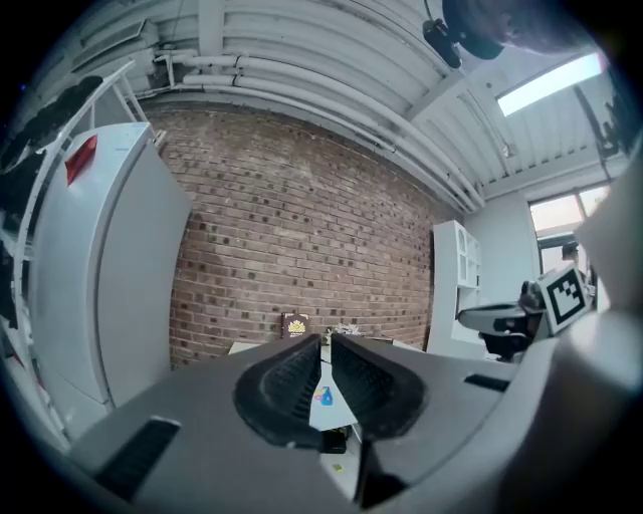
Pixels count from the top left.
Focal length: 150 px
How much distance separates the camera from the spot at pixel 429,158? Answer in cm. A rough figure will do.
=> Maybe 135 centimetres.
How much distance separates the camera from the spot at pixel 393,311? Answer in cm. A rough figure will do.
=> Maybe 119 centimetres.
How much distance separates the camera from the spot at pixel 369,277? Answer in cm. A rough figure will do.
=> Maybe 113 centimetres.
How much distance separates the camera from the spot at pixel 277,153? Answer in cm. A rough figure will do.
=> Maybe 97 centimetres.
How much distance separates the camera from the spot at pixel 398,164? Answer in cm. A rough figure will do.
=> Maybe 149 centimetres.
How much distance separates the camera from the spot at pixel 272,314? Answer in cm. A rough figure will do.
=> Maybe 84 centimetres.
